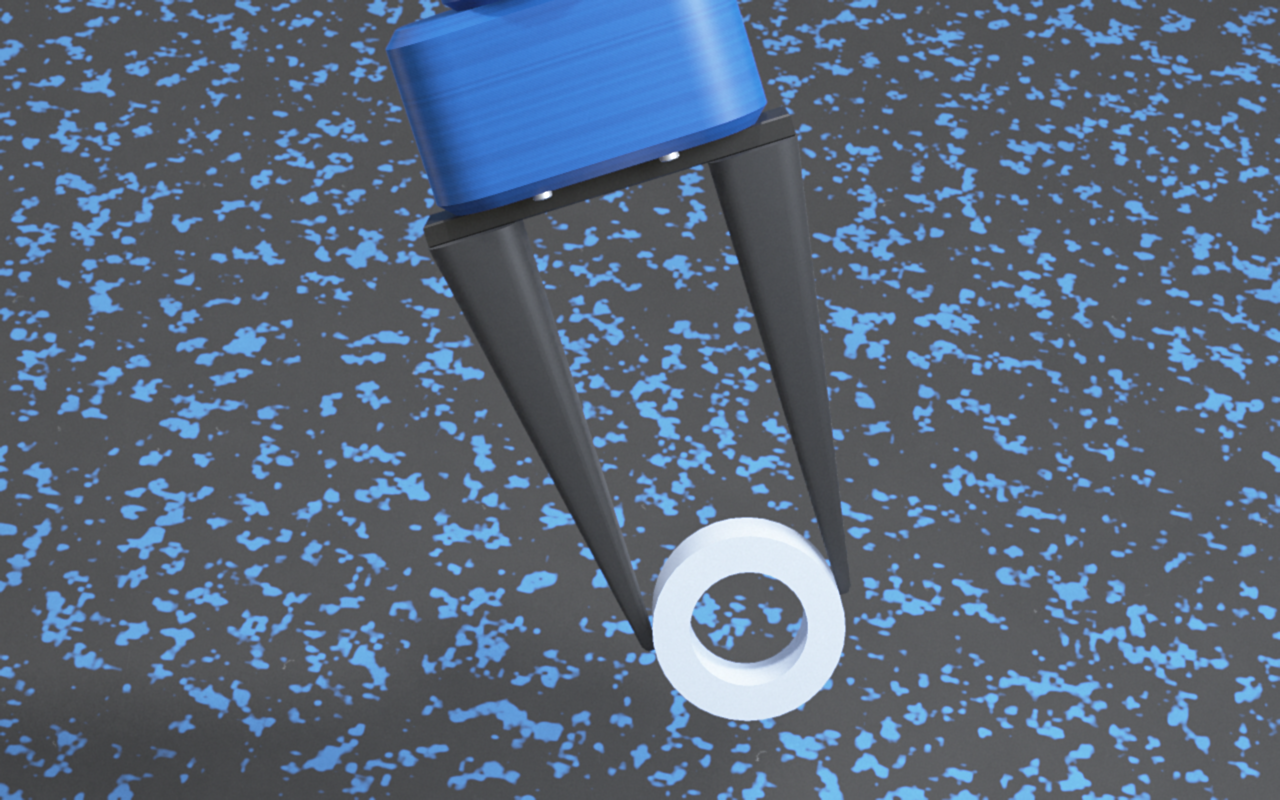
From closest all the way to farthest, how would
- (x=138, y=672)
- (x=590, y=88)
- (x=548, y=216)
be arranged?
1. (x=590, y=88)
2. (x=138, y=672)
3. (x=548, y=216)

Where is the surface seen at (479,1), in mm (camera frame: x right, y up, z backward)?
(-40, 100, -640)

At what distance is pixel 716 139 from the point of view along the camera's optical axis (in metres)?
0.650

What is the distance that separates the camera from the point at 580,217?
1.236m

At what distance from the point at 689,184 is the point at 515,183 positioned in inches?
24.40

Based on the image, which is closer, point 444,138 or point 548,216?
point 444,138

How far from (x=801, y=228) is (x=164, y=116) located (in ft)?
2.260

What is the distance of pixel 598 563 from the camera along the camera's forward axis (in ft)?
2.249

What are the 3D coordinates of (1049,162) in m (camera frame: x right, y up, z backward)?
(0.208, 0.121, -1.296)

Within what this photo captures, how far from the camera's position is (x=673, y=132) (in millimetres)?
645

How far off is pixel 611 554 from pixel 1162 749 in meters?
0.384

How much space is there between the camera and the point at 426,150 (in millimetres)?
654

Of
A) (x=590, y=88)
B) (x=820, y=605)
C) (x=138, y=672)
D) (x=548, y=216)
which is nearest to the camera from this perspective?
(x=590, y=88)

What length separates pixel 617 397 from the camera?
1134 mm

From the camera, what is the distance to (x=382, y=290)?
1.183 meters

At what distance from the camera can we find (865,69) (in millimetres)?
1353

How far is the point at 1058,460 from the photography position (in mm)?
1119

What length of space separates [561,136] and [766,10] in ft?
2.518

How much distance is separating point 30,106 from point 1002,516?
53.7 cm

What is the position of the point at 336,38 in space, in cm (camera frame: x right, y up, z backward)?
(-16.0, 19.1, -134.6)

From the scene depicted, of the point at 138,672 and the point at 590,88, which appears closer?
the point at 590,88
